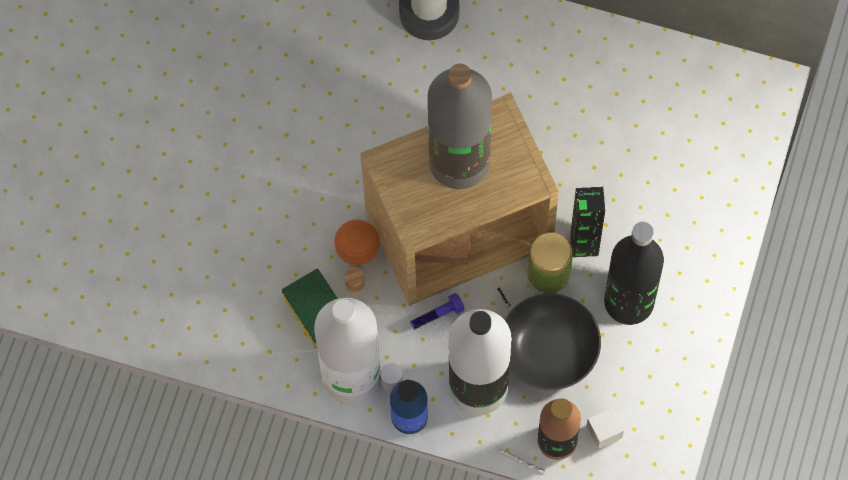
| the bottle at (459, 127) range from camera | 3.54 m. |
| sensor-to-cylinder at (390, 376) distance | 3.87 m. |
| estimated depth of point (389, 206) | 3.75 m. |
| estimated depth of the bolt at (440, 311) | 3.92 m. |
